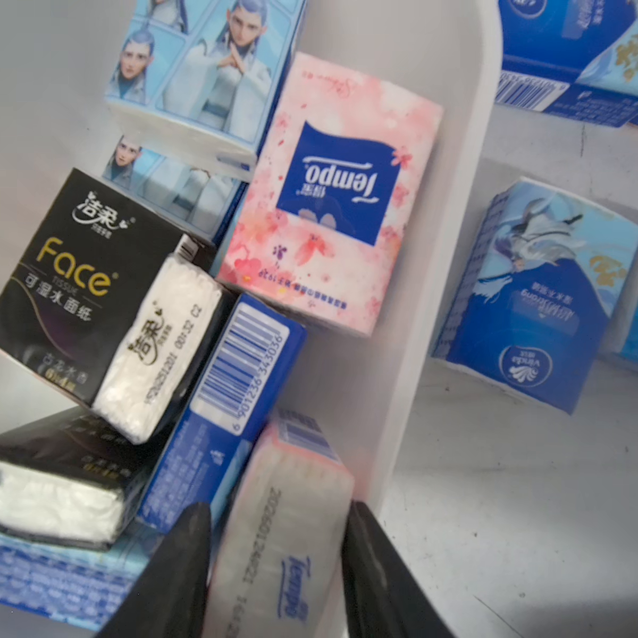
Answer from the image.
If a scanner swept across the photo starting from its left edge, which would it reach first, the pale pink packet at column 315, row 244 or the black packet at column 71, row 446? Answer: the black packet
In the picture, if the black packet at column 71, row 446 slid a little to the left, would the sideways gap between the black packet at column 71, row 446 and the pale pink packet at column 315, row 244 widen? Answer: yes
